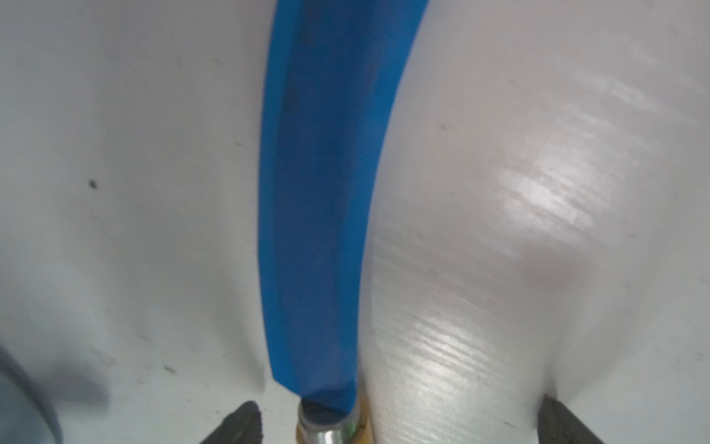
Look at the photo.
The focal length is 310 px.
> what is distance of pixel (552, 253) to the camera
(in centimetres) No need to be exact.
7
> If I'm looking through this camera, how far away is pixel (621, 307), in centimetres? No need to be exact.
7
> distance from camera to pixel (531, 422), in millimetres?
86
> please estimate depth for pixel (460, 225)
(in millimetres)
70
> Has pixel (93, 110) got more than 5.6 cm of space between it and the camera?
Yep
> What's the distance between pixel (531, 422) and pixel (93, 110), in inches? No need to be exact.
5
